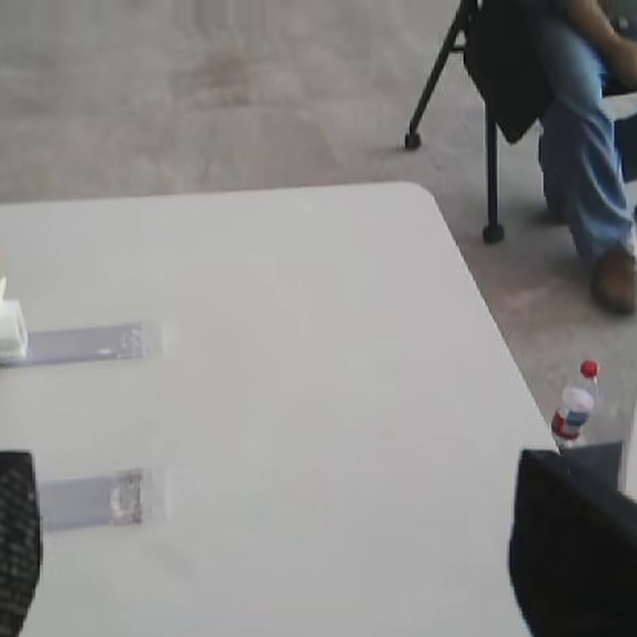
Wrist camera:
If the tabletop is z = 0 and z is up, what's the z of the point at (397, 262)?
about 0.0 centimeters
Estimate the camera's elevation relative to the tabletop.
about 41.4 centimeters
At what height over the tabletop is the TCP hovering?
about 31.2 centimeters
